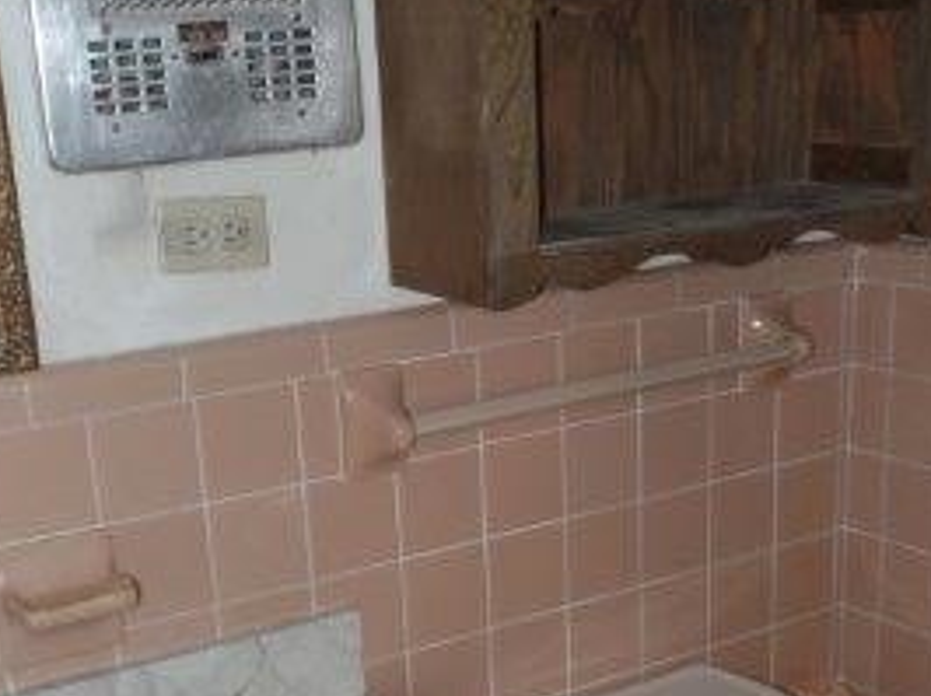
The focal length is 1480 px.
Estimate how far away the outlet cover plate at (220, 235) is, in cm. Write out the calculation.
Edges: (156, 235), (270, 235)
True span ≈ 11.0 cm
Apparent span = 270 - 156 = 114 px
Depth = focal length · true span / apparent span = 1480 · 11.0 / 114 = 142.8 cm
